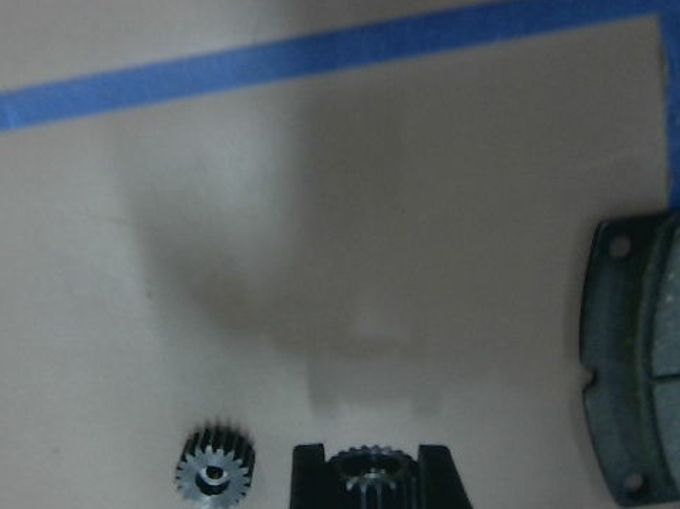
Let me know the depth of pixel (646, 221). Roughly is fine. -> Pixel (646, 221) sits about 0.18 m away.
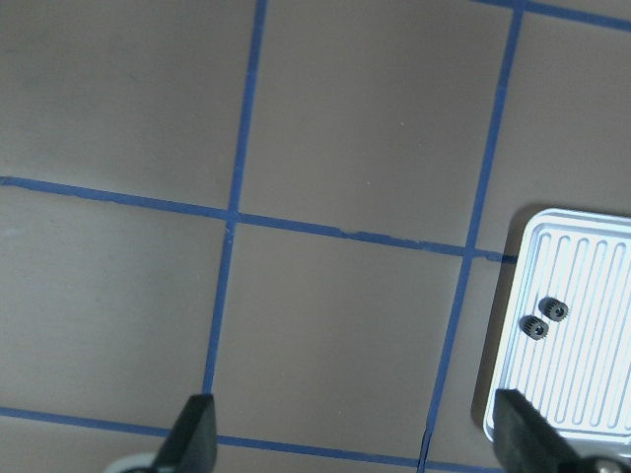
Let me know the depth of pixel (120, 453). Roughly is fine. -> Pixel (120, 453) sits about 0.49 m away.
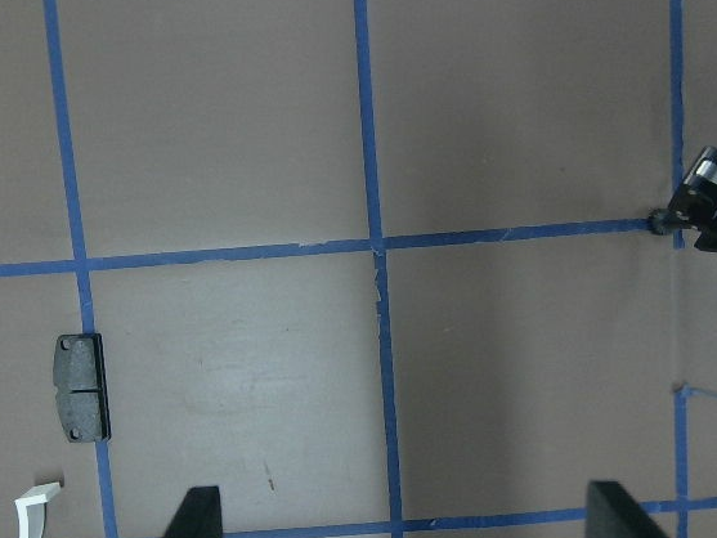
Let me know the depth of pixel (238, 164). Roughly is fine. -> Pixel (238, 164) sits about 0.48 m away.
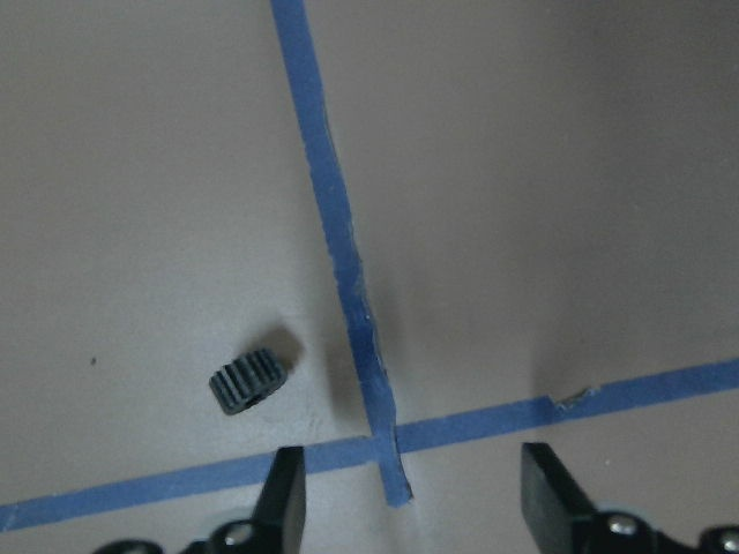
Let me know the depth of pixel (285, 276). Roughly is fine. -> Pixel (285, 276) sits about 0.18 m away.
